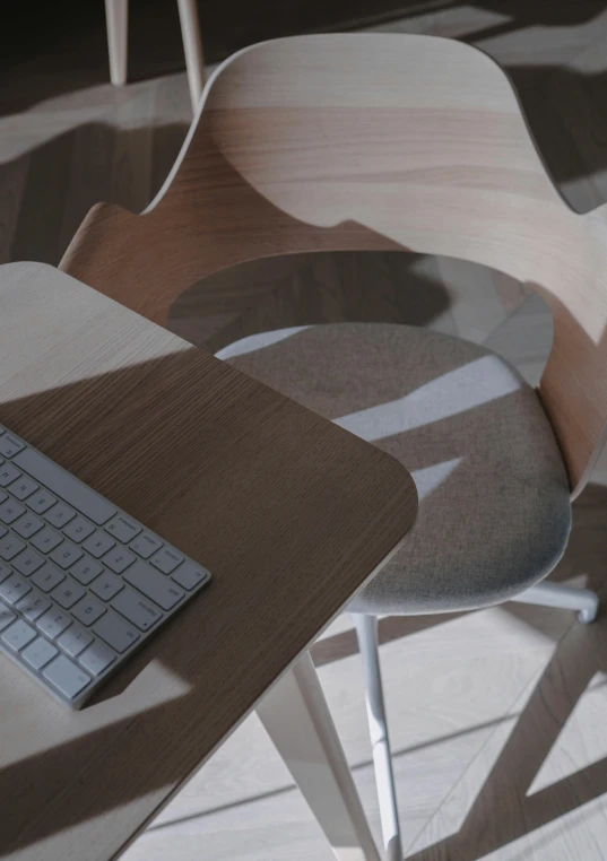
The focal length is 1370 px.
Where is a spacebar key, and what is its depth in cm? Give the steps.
Position in the image: (64, 486)
Edges: (17, 454), (112, 516)
Apparent size = sqrt((112 - 17)^2 + (516 - 454)^2) = 113 px
True size ≈ 8.7 cm
Distance = focal length * true size / apparent size = 1370 * 8.7 / 113 = 105.5 cm
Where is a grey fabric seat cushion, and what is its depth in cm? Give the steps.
Position in the image: (442, 452)
Edges: (323, 327), (540, 577)
Apparent size = sqrt((540 - 323)^2 + (577 - 327)^2) = 331 px
True size ≈ 33.9 cm
Distance = focal length * true size / apparent size = 1370 * 33.9 / 331 = 140.3 cm
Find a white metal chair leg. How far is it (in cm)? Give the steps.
Position in the image: (563, 599)
Edges: (512, 598), (598, 606)
Apparent size = sqrt((598 - 512)^2 + (606 - 598)^2) = 86 px
True size ≈ 10.2 cm
Distance = focal length * true size / apparent size = 1370 * 10.2 / 86 = 162.5 cm
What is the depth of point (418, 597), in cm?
127.6
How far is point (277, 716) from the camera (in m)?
1.167
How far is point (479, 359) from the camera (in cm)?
149.1
